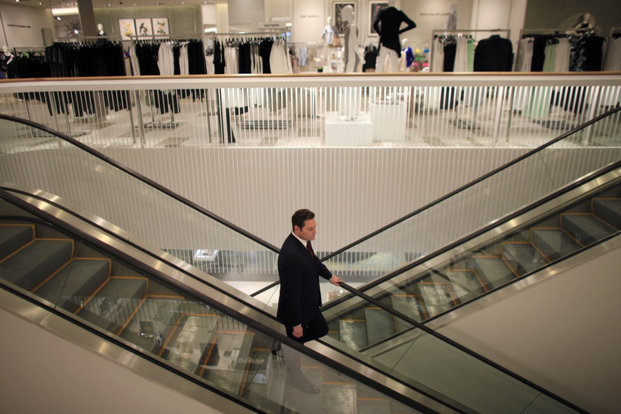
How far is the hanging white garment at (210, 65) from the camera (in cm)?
711.3
